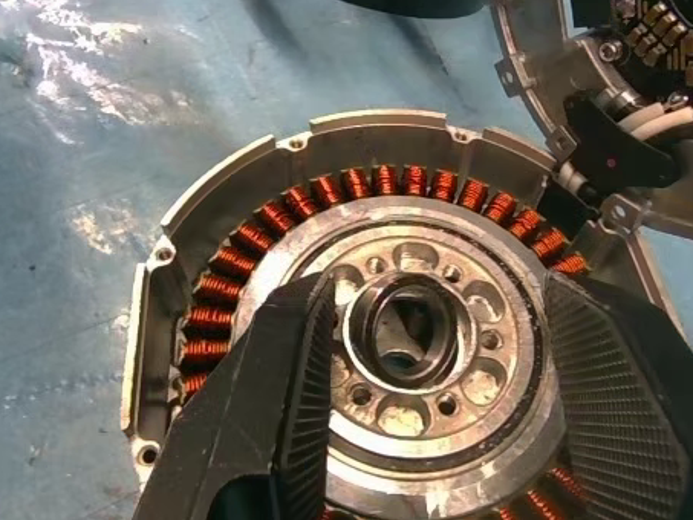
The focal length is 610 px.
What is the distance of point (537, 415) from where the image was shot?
0.331 ft

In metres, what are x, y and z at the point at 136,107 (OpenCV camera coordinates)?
(-0.058, -0.042, 0.167)

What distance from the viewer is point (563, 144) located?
0.116 metres

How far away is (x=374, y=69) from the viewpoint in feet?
0.584

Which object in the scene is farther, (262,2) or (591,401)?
(262,2)

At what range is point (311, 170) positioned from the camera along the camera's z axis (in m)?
0.126

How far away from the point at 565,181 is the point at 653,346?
0.162ft

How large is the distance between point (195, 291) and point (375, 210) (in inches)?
1.49

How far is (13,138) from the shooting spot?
0.527 feet

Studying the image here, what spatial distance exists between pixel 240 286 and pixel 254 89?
3.14 inches

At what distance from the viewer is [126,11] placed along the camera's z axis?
0.187 m

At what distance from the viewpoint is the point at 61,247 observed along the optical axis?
14.5 cm

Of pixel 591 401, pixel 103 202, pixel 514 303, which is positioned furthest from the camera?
pixel 103 202

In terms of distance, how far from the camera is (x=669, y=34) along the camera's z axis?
0.091 meters

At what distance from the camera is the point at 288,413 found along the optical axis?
0.071 meters

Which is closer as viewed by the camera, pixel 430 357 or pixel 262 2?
pixel 430 357

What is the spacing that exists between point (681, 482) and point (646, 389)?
1.1cm

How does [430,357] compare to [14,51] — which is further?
[14,51]

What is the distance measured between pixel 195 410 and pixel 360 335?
43mm

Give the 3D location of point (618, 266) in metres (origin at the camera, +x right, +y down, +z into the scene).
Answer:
(0.052, 0.001, 0.114)

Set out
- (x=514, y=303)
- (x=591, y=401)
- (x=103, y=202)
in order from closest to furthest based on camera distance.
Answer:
(x=591, y=401) → (x=514, y=303) → (x=103, y=202)

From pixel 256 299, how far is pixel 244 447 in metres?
0.049

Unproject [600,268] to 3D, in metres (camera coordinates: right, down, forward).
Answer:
(0.050, 0.002, 0.118)
